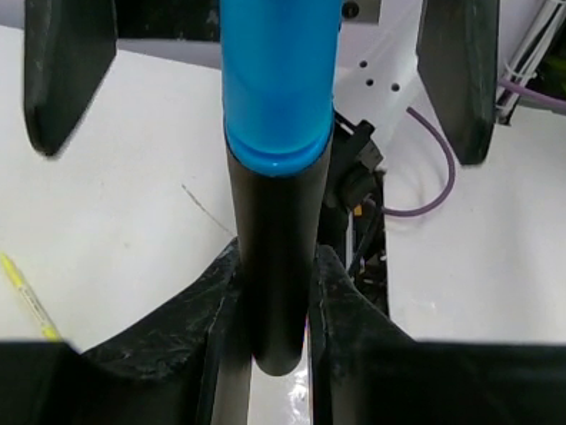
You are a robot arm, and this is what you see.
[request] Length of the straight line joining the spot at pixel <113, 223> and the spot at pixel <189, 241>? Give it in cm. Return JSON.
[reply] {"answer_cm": 7.5}
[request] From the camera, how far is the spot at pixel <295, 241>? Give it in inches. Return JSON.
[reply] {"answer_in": 3.9}
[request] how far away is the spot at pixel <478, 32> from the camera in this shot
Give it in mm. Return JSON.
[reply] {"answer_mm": 118}
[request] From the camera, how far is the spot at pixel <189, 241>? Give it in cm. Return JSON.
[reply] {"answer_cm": 55.4}
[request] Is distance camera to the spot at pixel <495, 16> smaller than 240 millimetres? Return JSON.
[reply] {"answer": true}
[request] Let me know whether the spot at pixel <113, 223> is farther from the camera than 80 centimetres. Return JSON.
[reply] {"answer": false}
